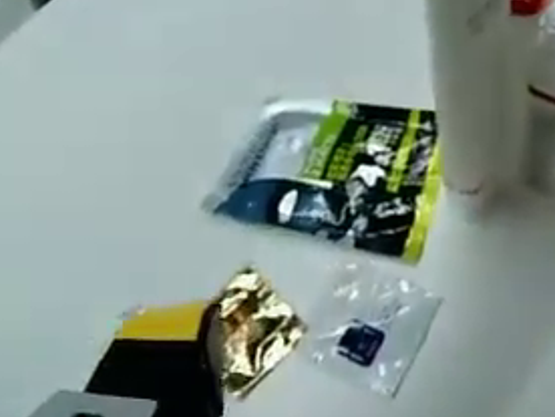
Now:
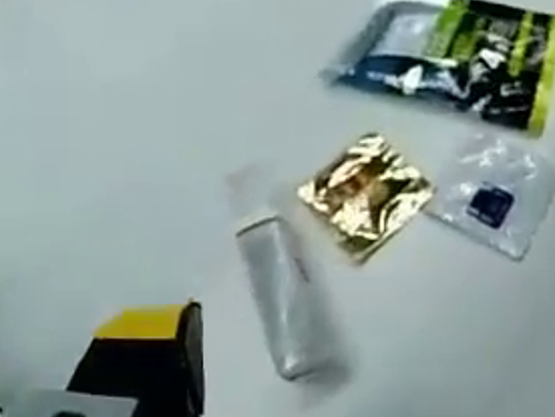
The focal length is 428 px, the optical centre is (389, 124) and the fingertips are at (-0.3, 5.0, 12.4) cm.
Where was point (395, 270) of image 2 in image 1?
[271, 408]
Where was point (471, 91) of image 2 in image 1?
[346, 216]
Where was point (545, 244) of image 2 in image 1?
[422, 380]
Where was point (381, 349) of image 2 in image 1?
out of view
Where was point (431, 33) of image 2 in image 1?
[310, 149]
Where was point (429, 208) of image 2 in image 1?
[300, 347]
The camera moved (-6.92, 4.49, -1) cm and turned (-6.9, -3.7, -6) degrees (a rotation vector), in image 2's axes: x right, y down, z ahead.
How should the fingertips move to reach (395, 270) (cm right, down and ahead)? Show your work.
Same point in image 1: (271, 408)
Lens distortion: too large to triangulate
Estimated depth ≈ 22.0 cm
Right of the camera ≈ 0.3 cm
Down from the camera ≈ 7.8 cm
Offset = (right, down, depth) - fingertips = (0.3, 7.8, 22.0) - (-0.3, 5.0, 12.4) = (0.6, 2.8, 9.6) cm
Is that point where the fingertips would close? no
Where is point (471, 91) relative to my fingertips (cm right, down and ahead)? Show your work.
Same point in image 1: (346, 216)
Lens distortion: small
With the camera's turn undone = (346, 216) rotated by (6.9, 3.7, 6) degrees = (368, 160)
Shift in x = 368 - 471 = -103 px
Pixels from centre = 368 - 389 = -21 px
Depth = (focal length · move right - pixels from centre · move ahead) / shift = (428 · (-6.92) - (-21) · (-1)) / (-103) = (-2961.76 - 21) / (-103) = -2982.76 / (-103) = 29.0 cm
Right of the camera ≈ 5.7 cm
Down from the camera ≈ -2.2 cm
Offset = (right, down, depth) - fingertips = (5.7, -2.2, 29.0) - (-0.3, 5.0, 12.4) = (6.0, -7.2, 16.6) cm
Is that point where the fingertips would close? no
